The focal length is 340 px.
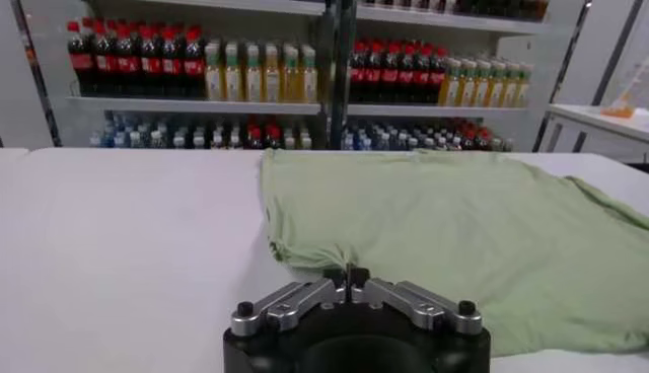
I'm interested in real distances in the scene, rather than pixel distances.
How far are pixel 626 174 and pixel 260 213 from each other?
0.764 meters

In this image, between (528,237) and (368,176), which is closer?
(528,237)

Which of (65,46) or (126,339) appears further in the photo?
(65,46)

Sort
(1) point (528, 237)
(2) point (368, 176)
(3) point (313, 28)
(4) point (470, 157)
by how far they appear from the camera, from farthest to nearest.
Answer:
(3) point (313, 28) > (4) point (470, 157) > (2) point (368, 176) > (1) point (528, 237)

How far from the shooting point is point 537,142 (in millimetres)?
1495

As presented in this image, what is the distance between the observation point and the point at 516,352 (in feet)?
0.936

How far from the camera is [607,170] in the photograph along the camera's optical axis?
0.714m

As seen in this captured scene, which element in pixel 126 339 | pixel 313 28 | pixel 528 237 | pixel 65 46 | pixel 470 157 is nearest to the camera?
pixel 126 339

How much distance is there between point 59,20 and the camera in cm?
113.6

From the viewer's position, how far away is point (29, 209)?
0.414 m

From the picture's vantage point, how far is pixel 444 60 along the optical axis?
1448 millimetres

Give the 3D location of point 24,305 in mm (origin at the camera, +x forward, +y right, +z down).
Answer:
(289, -261, 99)

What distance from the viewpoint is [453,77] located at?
1411 millimetres

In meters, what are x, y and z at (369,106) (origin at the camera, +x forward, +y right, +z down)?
(1.358, 0.182, -0.344)

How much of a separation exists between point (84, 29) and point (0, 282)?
1.150 metres

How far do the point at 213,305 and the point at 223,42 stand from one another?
1328mm

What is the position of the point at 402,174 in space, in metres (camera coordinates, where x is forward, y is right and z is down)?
(0.602, 0.139, -0.031)

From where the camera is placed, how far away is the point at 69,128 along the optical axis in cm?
118.3

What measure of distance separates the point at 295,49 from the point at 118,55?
2.034 feet

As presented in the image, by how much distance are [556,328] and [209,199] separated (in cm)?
42.9

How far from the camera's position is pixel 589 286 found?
0.368 meters

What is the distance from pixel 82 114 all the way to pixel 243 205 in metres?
1.183

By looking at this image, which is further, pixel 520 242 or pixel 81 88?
pixel 81 88
